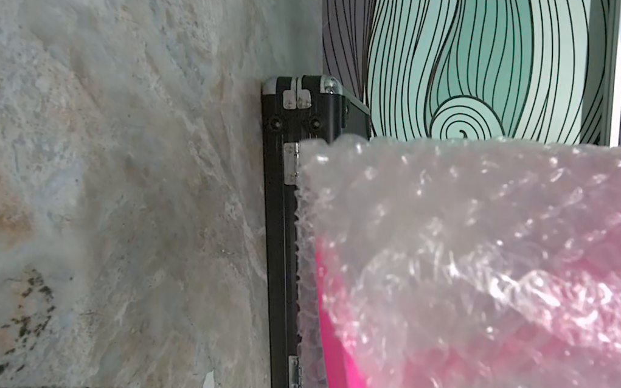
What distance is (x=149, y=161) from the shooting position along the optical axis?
21.3cm

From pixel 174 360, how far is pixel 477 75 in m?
0.49

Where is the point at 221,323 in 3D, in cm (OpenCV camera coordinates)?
(-6.0, 8.5, 28.9)

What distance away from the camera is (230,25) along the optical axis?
298 mm

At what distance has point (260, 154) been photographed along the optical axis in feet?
1.14

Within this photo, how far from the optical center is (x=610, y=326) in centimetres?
8.9

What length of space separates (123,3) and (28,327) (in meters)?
0.13

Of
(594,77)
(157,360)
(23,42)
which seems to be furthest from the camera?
(594,77)

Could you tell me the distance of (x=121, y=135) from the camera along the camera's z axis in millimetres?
194

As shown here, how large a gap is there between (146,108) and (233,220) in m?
0.11

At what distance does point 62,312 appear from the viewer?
0.537 ft

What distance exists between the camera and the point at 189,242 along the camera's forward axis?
249mm

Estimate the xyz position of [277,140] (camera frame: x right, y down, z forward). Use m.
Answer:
(-0.024, -0.039, 0.342)

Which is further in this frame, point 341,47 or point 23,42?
point 341,47

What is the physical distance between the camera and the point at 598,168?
100mm

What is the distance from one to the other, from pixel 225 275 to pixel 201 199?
6.0cm

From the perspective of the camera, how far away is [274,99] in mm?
341

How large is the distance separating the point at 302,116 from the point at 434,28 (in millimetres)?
309

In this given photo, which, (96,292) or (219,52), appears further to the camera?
(219,52)

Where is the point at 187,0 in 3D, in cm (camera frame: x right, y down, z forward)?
(-6.6, -9.9, 24.5)

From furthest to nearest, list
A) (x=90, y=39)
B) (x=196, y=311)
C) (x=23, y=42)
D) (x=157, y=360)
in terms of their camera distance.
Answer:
(x=196, y=311)
(x=157, y=360)
(x=90, y=39)
(x=23, y=42)

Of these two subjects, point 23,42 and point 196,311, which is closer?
point 23,42

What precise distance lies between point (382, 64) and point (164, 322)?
0.45 meters
